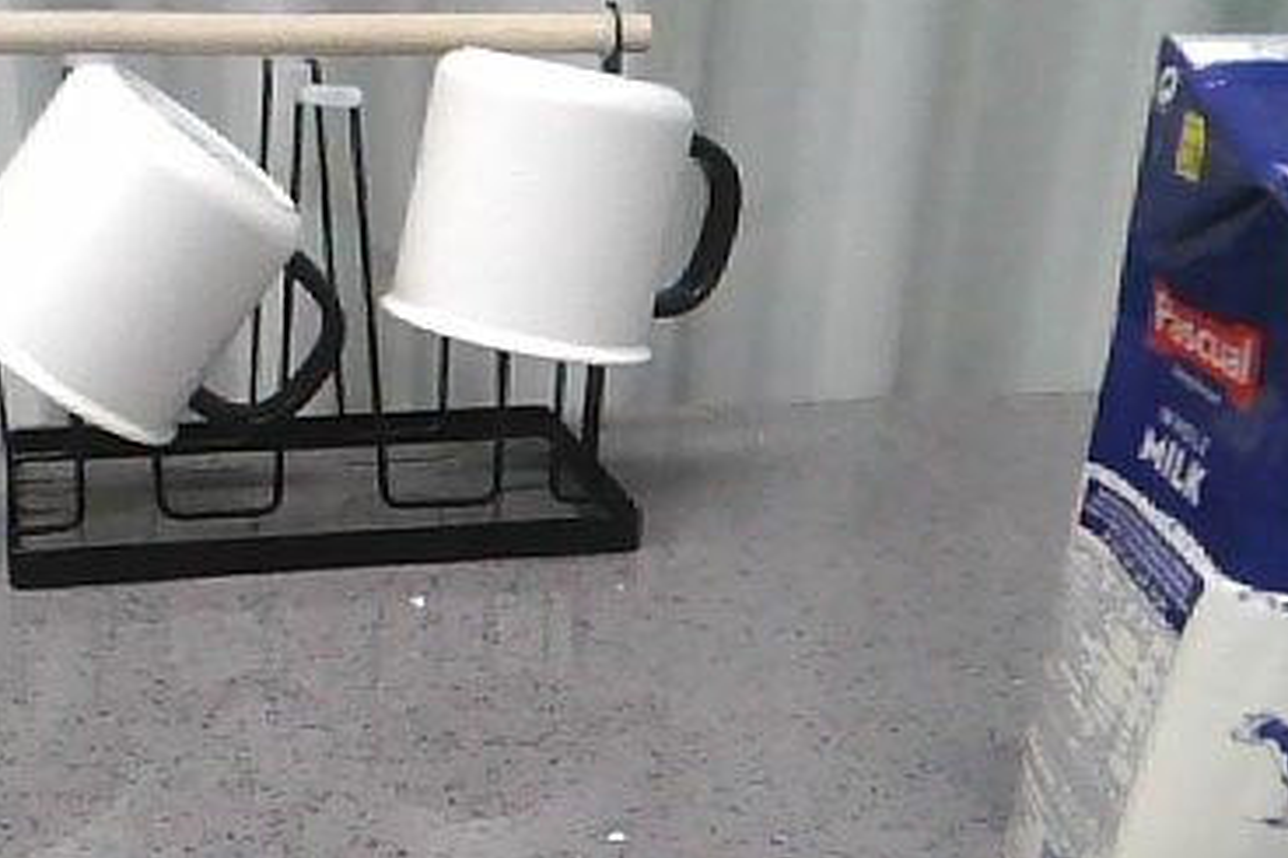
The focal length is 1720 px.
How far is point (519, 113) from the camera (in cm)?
52.9
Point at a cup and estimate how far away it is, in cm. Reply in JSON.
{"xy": [127, 239], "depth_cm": 51.2}
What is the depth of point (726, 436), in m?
0.758
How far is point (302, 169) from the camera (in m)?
0.645
